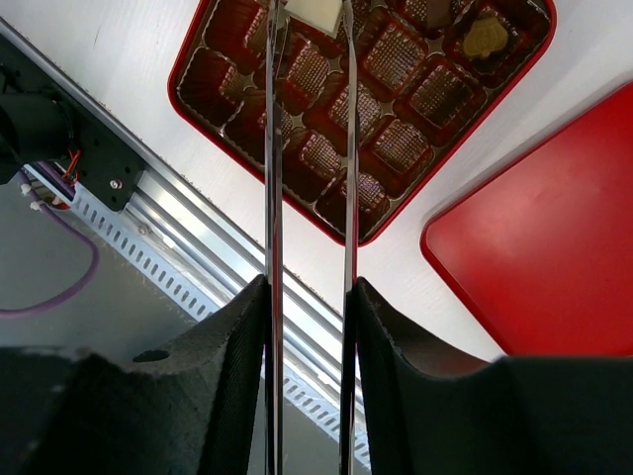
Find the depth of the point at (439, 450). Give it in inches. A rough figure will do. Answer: 2in
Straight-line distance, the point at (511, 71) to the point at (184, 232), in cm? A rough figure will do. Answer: 31cm
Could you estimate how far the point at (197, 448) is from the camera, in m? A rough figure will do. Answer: 0.06m
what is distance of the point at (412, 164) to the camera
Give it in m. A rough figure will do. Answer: 0.28m
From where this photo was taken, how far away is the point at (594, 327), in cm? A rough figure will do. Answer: 29cm
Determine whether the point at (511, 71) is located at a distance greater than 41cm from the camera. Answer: No
